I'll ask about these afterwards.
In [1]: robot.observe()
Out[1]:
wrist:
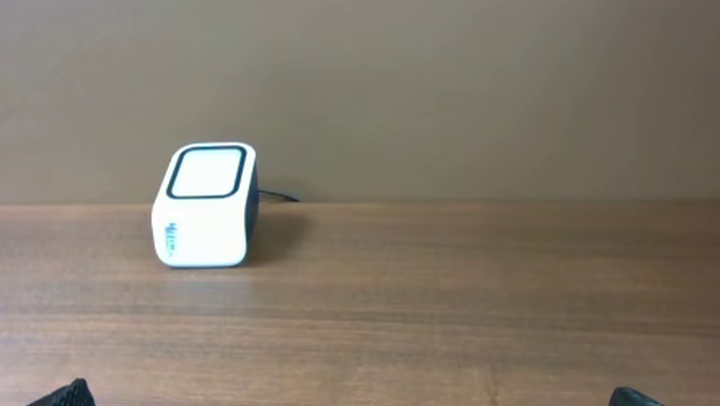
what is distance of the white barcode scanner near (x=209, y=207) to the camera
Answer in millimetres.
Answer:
Estimated at 488 millimetres.
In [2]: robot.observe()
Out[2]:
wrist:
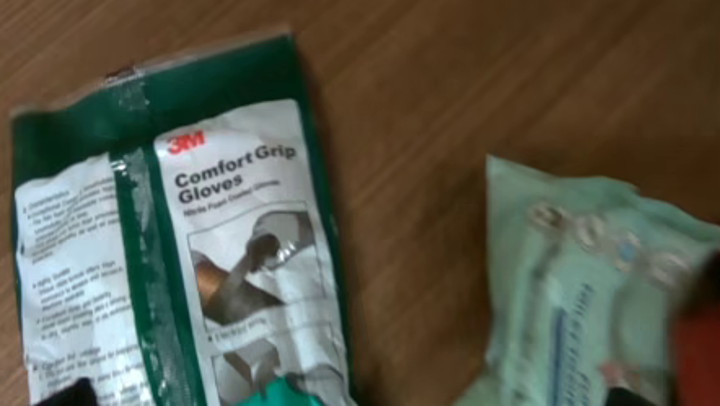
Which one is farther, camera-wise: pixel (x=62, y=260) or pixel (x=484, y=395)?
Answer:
Pixel (x=62, y=260) is farther.
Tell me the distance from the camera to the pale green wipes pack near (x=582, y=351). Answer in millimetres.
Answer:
About 165 millimetres from the camera.
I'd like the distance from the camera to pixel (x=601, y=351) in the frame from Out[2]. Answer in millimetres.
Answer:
Roughly 167 millimetres from the viewpoint.
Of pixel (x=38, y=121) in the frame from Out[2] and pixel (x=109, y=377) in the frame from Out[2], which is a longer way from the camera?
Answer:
Pixel (x=38, y=121) in the frame from Out[2] is the farther one.
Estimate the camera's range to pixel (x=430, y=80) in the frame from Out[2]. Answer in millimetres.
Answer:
Roughly 232 millimetres.
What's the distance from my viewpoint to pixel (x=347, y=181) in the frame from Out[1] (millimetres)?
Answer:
It's roughly 628 millimetres from the lens.
